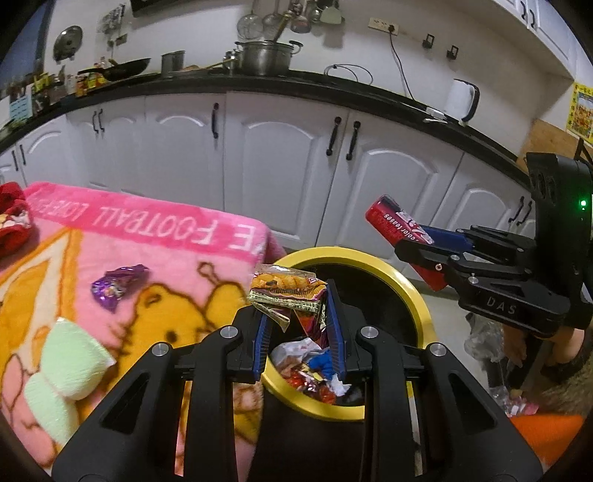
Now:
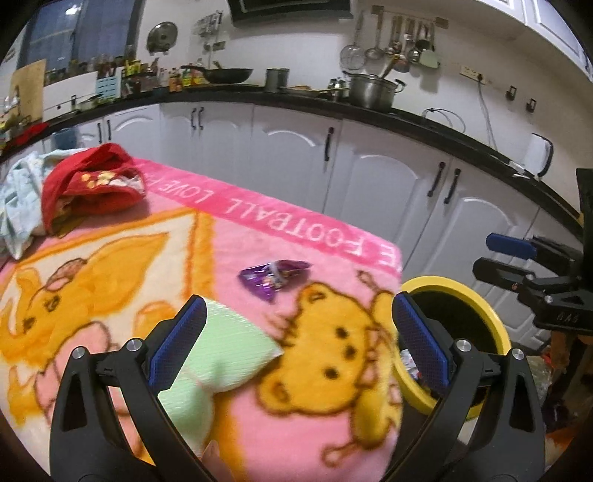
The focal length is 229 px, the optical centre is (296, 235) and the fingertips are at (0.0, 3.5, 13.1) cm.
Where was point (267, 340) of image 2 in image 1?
[101, 351]
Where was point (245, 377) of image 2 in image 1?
[86, 387]
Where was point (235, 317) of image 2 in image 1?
[80, 332]
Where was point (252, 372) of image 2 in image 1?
[89, 381]
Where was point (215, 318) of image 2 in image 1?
[65, 336]
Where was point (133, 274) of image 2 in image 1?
[29, 305]
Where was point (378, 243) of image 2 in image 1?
[235, 223]
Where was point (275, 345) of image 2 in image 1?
[110, 355]
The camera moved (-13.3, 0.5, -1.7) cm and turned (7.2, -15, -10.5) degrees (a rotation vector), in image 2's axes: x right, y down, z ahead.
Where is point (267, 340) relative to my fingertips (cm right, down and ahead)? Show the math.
In image 1: (101, 351)
Lens distortion: too large to triangulate
Depth by eye: about 17.6 cm
Right of the camera: about -2.4 cm
Down from the camera: about 8.7 cm
From the fingertips = (right, down, depth) - fingertips = (-2.4, 8.7, 17.6) - (0.0, 3.5, 13.1) = (-2.4, 5.2, 4.5) cm
Between the fingers? no
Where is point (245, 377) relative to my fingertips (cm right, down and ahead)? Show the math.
In image 1: (86, 387)
Lens distortion: too large to triangulate
Depth by eye: about 14.3 cm
Right of the camera: about -3.8 cm
Down from the camera: about 10.6 cm
From the fingertips = (right, down, depth) - fingertips = (-3.8, 10.6, 14.3) - (0.0, 3.5, 13.1) = (-3.8, 7.1, 1.2) cm
Between the fingers? no
